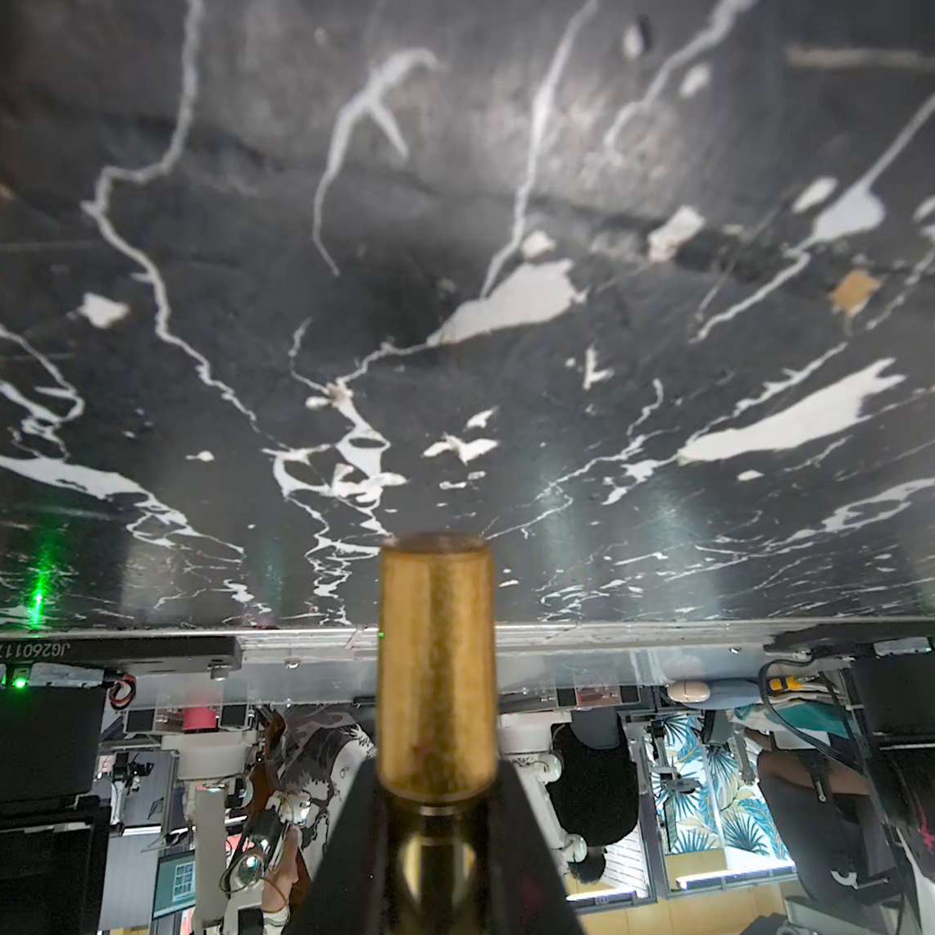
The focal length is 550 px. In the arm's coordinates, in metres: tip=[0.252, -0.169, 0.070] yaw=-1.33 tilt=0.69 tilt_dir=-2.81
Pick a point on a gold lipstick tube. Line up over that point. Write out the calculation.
Gold lipstick tube: at (436, 674)
Where the gripper would land: (427, 459)
Gap right in the image ≈ -0.001 m
Gap up in the image ≈ 0.029 m, ignoring height (the point only appears below the landing spot because of the viewpoint)
Image right, in the arm's axes = (cos(yaw), sin(yaw)) = (cos(-1.33), sin(-1.33)) = (0.238, -0.971)
Image up, in the arm's axes = (-sin(yaw), cos(yaw)) = (0.971, 0.238)
Move = gap right * image right + gap up * image up = -0.001 * (0.238, -0.971) + 0.029 * (0.971, 0.238) = (0.028, 0.008) m
Goal = tip + move = (0.252, -0.169) + (0.028, 0.008) = (0.280, -0.161) m
Distance to move = sqrt(0.028^2 + 0.008^2) = 0.029 m
Already lined up (within 0.02 m)? 0.029 >= 0.02, so no
